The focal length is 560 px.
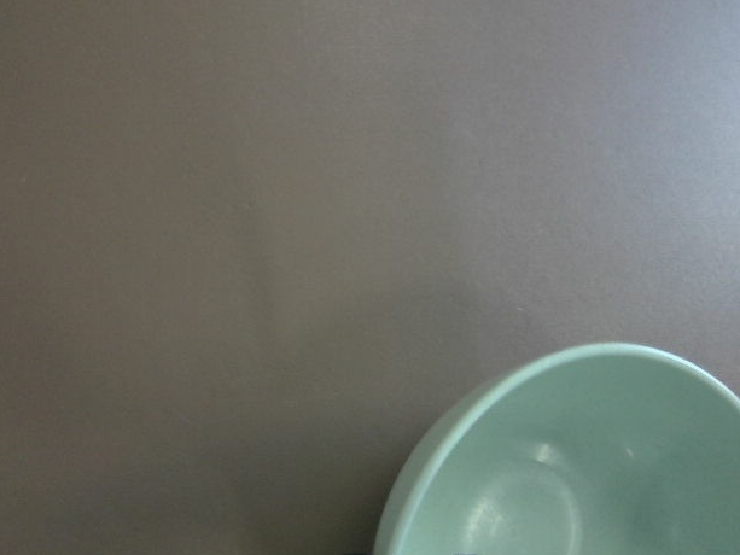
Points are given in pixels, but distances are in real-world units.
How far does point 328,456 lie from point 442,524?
0.136ft

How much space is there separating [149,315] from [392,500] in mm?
92

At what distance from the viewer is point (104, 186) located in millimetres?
175

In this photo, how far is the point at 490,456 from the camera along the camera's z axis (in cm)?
18.0

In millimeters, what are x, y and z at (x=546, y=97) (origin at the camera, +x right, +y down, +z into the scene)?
(69, -71, 222)

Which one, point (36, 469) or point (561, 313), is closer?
point (36, 469)

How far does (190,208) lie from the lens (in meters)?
0.181

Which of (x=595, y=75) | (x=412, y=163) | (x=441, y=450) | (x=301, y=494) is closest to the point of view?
(x=441, y=450)

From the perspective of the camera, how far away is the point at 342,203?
0.195 m

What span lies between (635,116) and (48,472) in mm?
248

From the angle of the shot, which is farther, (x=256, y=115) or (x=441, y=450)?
(x=256, y=115)

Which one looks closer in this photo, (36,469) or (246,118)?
(36,469)

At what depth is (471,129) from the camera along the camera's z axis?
0.693 feet

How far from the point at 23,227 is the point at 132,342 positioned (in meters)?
0.047

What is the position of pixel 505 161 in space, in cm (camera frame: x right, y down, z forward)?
(5.1, -4.4, 21.4)

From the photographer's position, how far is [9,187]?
6.63 inches

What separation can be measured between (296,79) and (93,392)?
121 millimetres

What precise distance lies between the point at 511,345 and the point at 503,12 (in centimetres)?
13.0

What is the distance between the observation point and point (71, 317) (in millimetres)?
169

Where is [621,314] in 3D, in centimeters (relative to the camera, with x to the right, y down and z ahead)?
(9.9, 1.4, 22.0)

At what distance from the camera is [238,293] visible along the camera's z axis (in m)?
0.182

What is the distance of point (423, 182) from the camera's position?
20.4 centimetres

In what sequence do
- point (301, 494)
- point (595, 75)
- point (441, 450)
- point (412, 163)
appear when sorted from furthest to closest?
1. point (595, 75)
2. point (412, 163)
3. point (301, 494)
4. point (441, 450)
